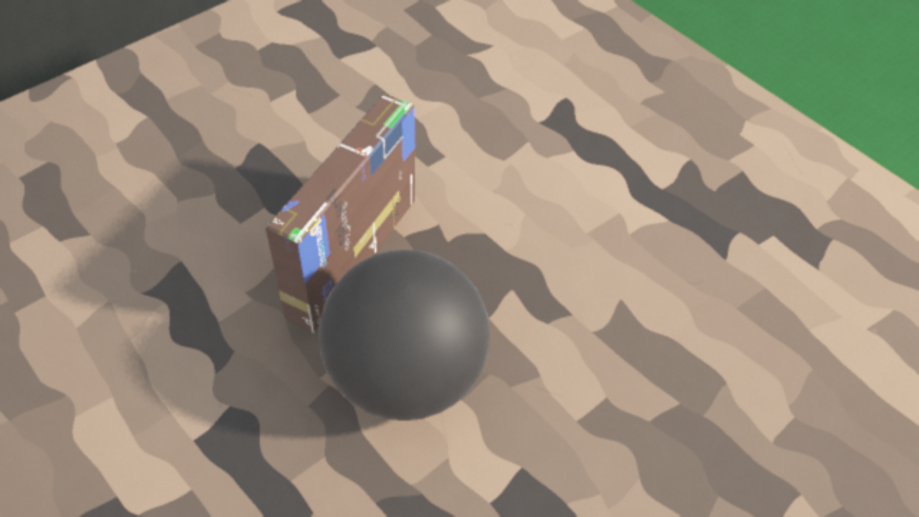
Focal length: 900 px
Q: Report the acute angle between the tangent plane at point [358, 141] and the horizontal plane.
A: 0°
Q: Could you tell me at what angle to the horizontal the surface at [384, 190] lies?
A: 90°
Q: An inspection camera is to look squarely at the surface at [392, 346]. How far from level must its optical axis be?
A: 51°
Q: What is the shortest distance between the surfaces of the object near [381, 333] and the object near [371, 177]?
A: 0.4 inches
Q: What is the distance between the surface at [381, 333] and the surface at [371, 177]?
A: 2.8 inches
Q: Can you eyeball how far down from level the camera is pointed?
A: 52°
